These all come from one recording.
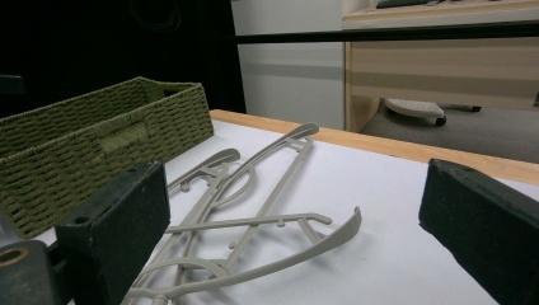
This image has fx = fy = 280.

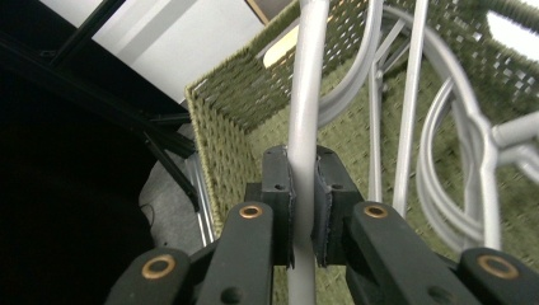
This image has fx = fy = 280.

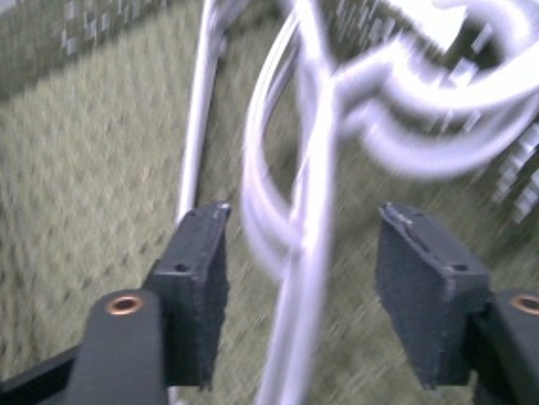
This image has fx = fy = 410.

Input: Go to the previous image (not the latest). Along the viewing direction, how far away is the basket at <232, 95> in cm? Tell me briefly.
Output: Roughly 35.0 centimetres.
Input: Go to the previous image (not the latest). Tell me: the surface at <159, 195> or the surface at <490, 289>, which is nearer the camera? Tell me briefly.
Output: The surface at <490, 289>, by the look of it.
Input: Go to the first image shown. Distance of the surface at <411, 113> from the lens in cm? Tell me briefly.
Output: 176.5 centimetres.
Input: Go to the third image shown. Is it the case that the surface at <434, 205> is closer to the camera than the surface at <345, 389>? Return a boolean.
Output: False
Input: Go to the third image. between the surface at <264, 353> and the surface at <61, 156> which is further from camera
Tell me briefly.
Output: Farther: the surface at <61, 156>
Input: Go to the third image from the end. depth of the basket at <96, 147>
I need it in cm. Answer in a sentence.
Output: That's 44.0 centimetres.
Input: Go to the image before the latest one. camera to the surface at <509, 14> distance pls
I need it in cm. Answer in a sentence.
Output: I'd estimate 17.4 centimetres.
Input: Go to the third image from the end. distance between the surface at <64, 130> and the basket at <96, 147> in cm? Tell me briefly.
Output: Estimated: 25.0 centimetres.
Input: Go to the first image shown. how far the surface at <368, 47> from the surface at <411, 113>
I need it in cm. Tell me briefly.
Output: Close to 63.0 centimetres.
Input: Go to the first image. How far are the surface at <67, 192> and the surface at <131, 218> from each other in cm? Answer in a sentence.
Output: It comes to 44.6 centimetres.
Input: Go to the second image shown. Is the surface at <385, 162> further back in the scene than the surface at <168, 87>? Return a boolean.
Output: False
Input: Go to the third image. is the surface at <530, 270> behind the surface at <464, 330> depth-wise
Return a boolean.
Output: True
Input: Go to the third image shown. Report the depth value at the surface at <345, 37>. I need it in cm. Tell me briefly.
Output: Around 25.3 centimetres.
